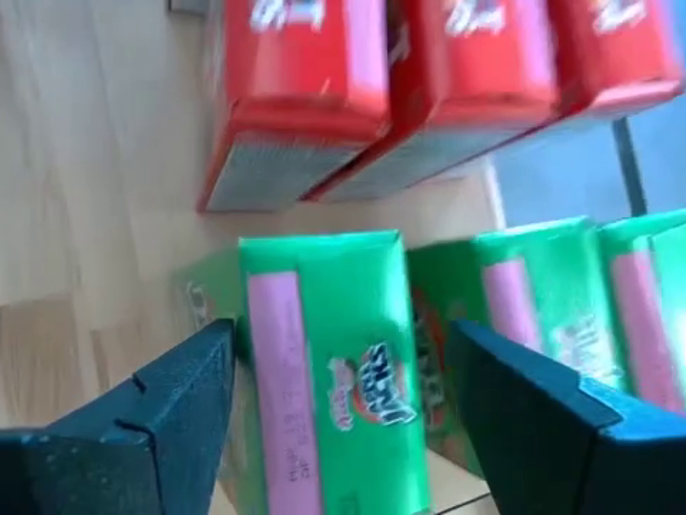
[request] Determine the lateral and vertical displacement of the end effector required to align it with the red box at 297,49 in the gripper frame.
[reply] 0.5 inches left; 2.5 inches up.
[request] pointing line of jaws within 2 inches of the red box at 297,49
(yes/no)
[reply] No.
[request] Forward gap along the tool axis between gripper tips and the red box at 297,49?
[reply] 0.9 inches.
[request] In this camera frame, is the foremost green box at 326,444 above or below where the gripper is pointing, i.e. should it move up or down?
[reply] Down.
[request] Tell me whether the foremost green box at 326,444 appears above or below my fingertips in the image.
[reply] Below.
